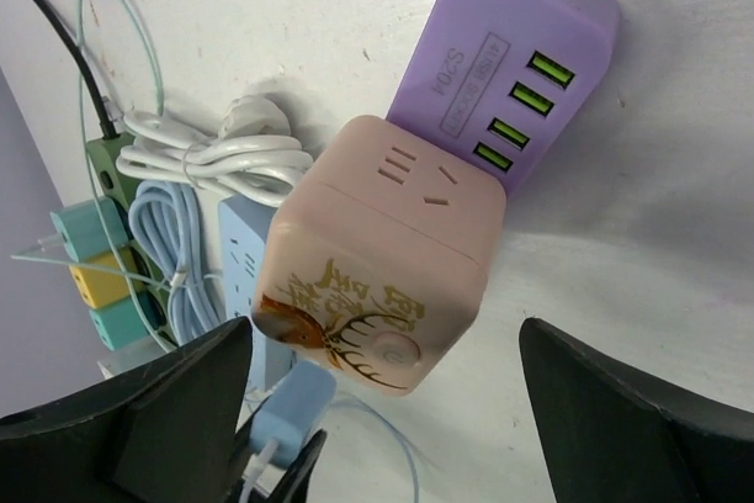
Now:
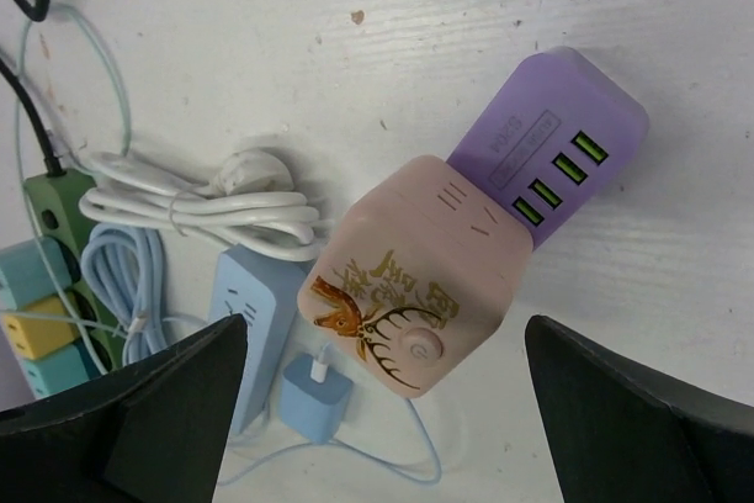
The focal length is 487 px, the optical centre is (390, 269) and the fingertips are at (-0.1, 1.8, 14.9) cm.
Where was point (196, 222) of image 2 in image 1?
[202, 172]
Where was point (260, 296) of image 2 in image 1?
[256, 245]
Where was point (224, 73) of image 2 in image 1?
[226, 18]
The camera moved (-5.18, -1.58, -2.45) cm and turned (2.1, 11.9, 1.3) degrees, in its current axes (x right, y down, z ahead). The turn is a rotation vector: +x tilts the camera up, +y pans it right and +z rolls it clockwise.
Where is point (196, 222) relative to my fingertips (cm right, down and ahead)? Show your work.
Match in image 1: (202, 172)
Lens distortion: small
Corrected for the turn = (202, 172) rotated by (-2.1, -11.9, -1.3) degrees = (73, 187)
Shift in x = 73 - 196 = -123 px
Pixels from centre = 73 - 390 = -317 px
Depth = (focal length * move right - pixels from centre * move ahead) / shift = (487 * (-5.18) - (-317) * (-2.45)) / (-123) = (-2522.66 - 776.65) / (-123) = -3299.31 / (-123) = 26.8 cm
Right of the camera = (x - centre x) * depth / focal length = (196 - 390) * 26.8 / 487 = -10.7 cm
Down from the camera = (y - centre y) * depth / focal length = (222 - 269) * 26.8 / 487 = -2.6 cm
Offset = (right, down, depth) - fingertips = (-10.7, -2.6, 26.8) - (-0.1, 1.8, 14.9) = (-10.6, -4.4, 11.9) cm
Between the fingers? no
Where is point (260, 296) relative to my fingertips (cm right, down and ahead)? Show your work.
Match in image 1: (256, 245)
Lens distortion: small
Corrected for the turn = (256, 245) rotated by (-2.1, -11.9, -1.3) degrees = (139, 266)
Shift in x = 139 - 260 = -121 px
Pixels from centre = 139 - 390 = -251 px
Depth = (focal length * move right - pixels from centre * move ahead) / shift = (487 * (-5.18) - (-251) * (-2.45)) / (-121) = (-2522.66 - 614.95) / (-121) = -3137.61 / (-121) = 25.9 cm
Right of the camera = (x - centre x) * depth / focal length = (260 - 390) * 25.9 / 487 = -6.9 cm
Down from the camera = (y - centre y) * depth / focal length = (296 - 269) * 25.9 / 487 = 1.4 cm
Offset = (right, down, depth) - fingertips = (-6.9, 1.4, 25.9) - (-0.1, 1.8, 14.9) = (-6.8, -0.4, 11.0) cm
Between the fingers? no
